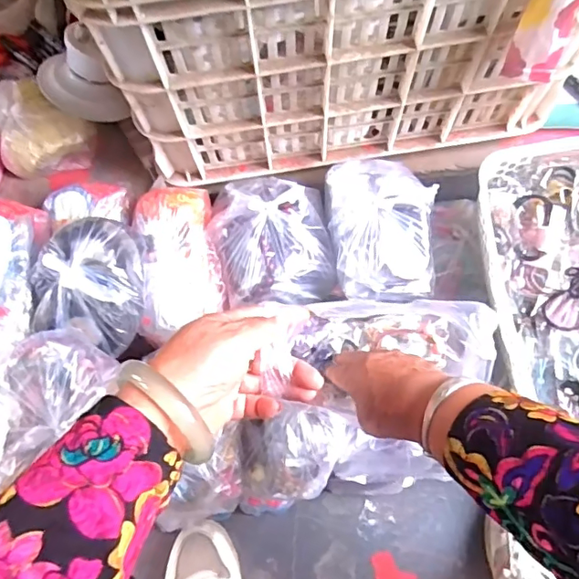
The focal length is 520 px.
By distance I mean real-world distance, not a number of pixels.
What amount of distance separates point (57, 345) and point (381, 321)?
0.320 meters

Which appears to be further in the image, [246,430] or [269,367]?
[246,430]

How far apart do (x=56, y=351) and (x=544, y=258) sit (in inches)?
19.26

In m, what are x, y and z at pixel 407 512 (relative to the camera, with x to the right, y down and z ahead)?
(0.156, 0.294, 0.689)

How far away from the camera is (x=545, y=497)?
0.278m

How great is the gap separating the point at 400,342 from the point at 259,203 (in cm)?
21.5

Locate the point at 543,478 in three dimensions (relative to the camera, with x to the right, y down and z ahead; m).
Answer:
(0.137, 0.102, 0.281)

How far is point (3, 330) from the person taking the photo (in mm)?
531

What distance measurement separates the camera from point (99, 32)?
0.417m

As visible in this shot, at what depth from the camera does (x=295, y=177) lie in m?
0.645

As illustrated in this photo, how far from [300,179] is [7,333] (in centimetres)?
36.6

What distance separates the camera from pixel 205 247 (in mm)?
593

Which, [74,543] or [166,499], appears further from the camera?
[166,499]

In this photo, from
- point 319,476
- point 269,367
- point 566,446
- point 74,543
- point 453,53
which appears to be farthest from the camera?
point 319,476

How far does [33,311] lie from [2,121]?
0.268 meters

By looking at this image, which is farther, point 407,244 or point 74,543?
point 407,244

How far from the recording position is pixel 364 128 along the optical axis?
61.5 cm

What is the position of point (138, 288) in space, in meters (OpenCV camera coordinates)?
(-0.160, -0.001, 0.552)

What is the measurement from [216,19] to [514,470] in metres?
0.394

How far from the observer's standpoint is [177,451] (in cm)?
30.1

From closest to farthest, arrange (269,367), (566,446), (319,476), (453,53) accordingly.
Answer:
1. (566,446)
2. (269,367)
3. (453,53)
4. (319,476)

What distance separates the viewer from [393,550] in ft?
2.228

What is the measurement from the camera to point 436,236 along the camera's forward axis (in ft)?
2.096
